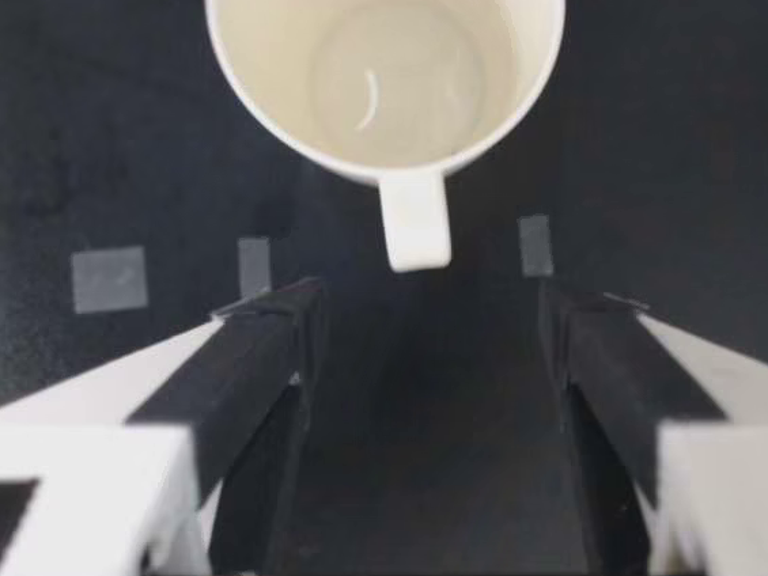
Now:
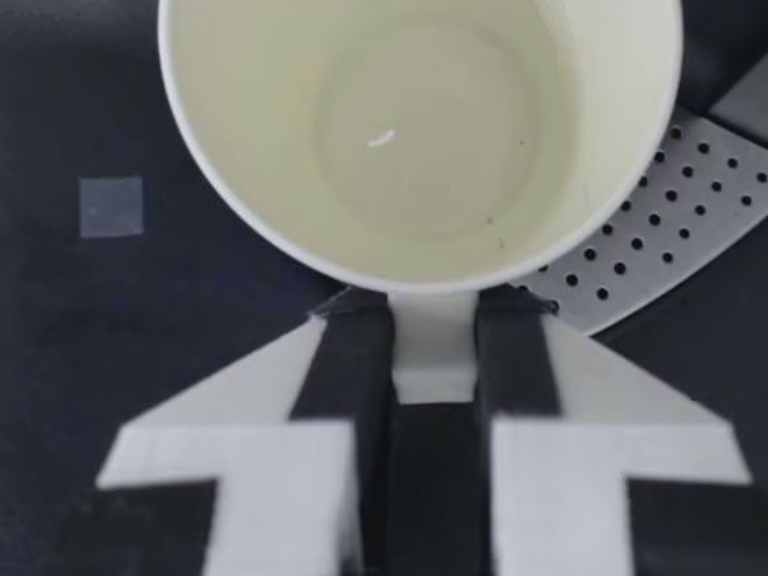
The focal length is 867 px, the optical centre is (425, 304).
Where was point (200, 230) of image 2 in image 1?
out of view
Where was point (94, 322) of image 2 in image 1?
out of view
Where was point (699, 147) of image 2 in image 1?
out of view
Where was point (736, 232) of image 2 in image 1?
out of view
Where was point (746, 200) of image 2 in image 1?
out of view
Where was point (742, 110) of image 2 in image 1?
out of view
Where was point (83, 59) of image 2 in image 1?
out of view
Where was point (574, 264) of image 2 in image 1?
out of view
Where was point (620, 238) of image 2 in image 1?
out of view
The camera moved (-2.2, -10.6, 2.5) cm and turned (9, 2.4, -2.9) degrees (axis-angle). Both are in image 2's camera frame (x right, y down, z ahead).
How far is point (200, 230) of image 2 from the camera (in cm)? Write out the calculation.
Match in image 1: out of view, so can't triangulate
Depth by eye ≈ 26.4 cm
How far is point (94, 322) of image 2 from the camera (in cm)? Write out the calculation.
Match in image 1: out of view, so can't triangulate
Depth by eye ≈ 25.7 cm
